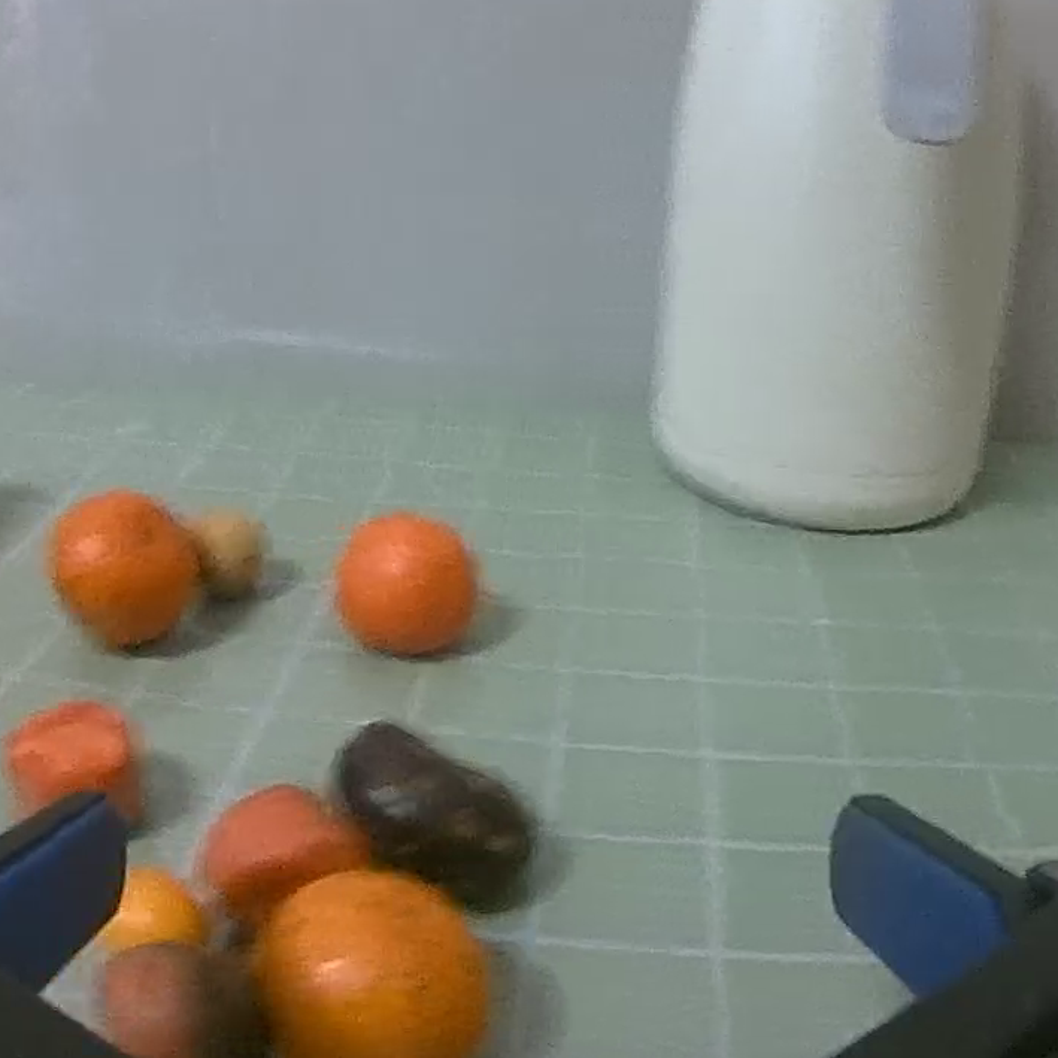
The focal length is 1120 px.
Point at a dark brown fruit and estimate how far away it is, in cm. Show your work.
Pixel: (449, 822)
Edges: (335, 765), (526, 868)
Size in pixels = sqrt((526 - 335)^2 + (868 - 765)^2) = 217 px
Real size ≈ 4.1 cm
Distance = focal length * real size / size in pixels = 1120 * 4.1 / 217 = 21.2 cm
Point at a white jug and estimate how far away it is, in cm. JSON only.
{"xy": [848, 102], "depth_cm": 31.2}
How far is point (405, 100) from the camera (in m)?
0.459
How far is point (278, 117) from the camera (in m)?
0.470
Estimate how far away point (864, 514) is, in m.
0.366
